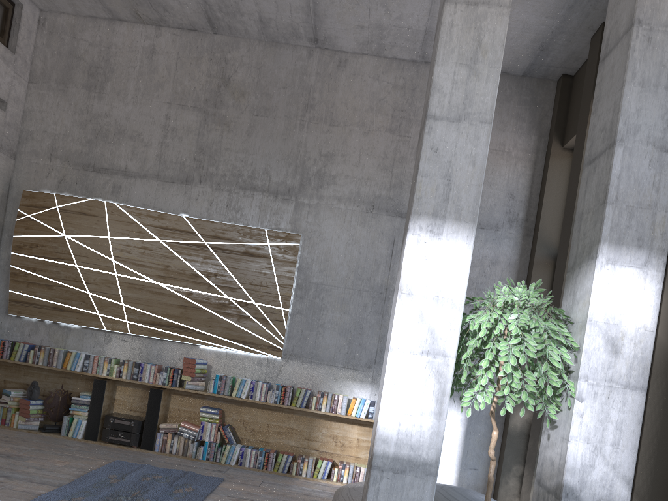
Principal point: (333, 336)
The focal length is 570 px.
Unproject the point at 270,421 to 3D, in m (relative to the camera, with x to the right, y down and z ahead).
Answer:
(-0.77, 1.03, 6.90)

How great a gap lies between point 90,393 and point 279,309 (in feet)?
8.09

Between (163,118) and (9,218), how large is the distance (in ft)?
7.48

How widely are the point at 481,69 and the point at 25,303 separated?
591cm

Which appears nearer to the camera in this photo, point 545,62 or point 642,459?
point 642,459

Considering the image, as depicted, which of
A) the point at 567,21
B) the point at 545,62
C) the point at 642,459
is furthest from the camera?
the point at 545,62

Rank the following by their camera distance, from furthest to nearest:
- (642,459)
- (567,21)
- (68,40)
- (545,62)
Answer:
(68,40) > (545,62) > (567,21) > (642,459)

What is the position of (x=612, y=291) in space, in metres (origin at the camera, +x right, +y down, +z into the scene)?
(1.67, -0.27, 3.43)

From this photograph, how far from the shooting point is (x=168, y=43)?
7049 millimetres

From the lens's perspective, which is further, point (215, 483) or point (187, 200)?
point (187, 200)

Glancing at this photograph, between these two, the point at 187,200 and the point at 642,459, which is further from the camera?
the point at 187,200

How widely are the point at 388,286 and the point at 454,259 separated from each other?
3.41 meters

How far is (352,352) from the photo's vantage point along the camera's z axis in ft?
22.6

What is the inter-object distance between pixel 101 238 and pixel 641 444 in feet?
19.5

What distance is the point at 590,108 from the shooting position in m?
5.59

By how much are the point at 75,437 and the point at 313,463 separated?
2814 mm

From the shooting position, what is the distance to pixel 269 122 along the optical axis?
6983 millimetres

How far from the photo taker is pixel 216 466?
21.4 feet

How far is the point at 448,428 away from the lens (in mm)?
6825

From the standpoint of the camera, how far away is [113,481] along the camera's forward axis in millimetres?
5307

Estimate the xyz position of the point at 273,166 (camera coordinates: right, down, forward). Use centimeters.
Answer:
(-74, -207, 697)

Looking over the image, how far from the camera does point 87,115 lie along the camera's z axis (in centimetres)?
708

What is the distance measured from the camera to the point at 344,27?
21.1 feet
